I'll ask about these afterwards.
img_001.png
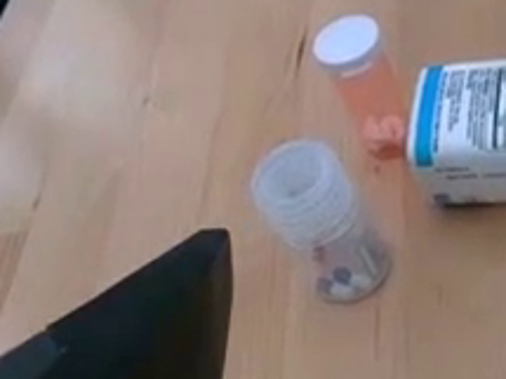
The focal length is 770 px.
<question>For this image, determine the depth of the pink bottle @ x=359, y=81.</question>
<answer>287 millimetres.</answer>
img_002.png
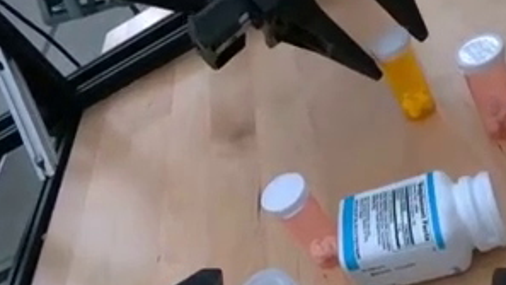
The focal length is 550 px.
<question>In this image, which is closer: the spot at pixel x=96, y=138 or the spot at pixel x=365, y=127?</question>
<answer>The spot at pixel x=365, y=127.</answer>
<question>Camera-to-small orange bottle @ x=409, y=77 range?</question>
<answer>357 millimetres.</answer>
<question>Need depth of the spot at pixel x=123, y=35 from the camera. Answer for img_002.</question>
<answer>795 millimetres.</answer>
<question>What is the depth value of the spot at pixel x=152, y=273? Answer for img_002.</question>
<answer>415 millimetres.</answer>
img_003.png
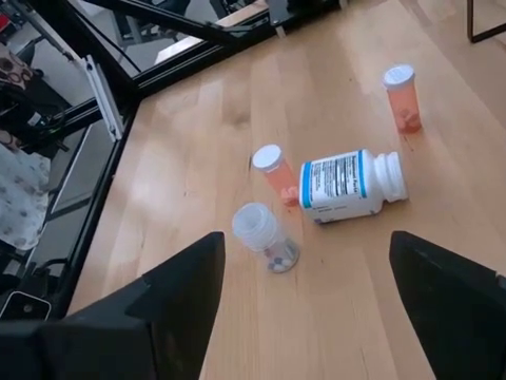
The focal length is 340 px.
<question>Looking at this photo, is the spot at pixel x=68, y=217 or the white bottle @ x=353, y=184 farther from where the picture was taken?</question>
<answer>The spot at pixel x=68, y=217.</answer>
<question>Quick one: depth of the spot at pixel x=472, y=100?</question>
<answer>300 millimetres.</answer>
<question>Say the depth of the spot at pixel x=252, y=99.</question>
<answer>488 millimetres.</answer>
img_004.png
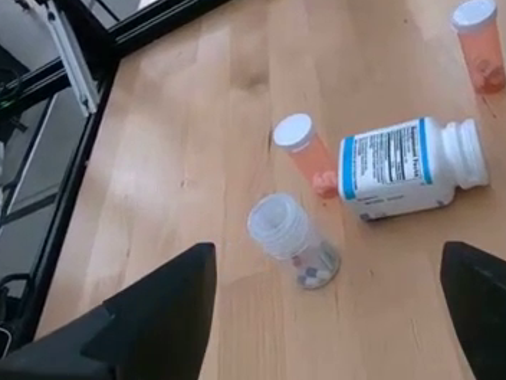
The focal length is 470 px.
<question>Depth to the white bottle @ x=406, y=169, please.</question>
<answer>257 millimetres.</answer>
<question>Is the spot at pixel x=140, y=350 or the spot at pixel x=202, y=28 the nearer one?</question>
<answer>The spot at pixel x=140, y=350.</answer>
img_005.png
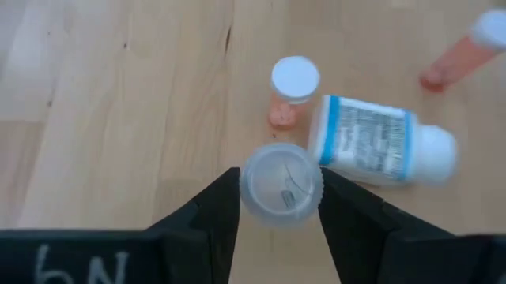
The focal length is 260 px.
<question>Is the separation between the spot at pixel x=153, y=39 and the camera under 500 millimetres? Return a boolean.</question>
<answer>True</answer>
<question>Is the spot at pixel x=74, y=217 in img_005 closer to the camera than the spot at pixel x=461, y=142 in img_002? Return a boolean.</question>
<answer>True</answer>
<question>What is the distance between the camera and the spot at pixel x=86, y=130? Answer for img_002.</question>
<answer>676 millimetres.</answer>
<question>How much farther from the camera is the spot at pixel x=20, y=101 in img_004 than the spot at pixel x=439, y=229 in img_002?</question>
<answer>504 millimetres.</answer>
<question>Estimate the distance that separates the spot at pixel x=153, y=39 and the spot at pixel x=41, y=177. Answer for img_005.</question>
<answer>137 millimetres.</answer>
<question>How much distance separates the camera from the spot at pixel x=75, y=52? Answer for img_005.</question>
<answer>217 millimetres.</answer>
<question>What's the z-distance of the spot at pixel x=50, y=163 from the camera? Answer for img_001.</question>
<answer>422 millimetres.</answer>
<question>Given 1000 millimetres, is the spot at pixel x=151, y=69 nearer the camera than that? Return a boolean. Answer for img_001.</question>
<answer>True</answer>
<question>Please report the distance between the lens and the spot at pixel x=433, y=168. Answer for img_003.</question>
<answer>277 millimetres.</answer>
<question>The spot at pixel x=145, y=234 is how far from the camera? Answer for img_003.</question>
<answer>410 millimetres.</answer>
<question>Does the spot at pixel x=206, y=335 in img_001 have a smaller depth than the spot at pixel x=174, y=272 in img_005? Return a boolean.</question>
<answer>False</answer>
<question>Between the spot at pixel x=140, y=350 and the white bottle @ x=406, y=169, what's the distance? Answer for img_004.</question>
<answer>219 millimetres.</answer>
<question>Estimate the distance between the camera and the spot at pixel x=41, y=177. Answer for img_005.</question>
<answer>184 millimetres.</answer>
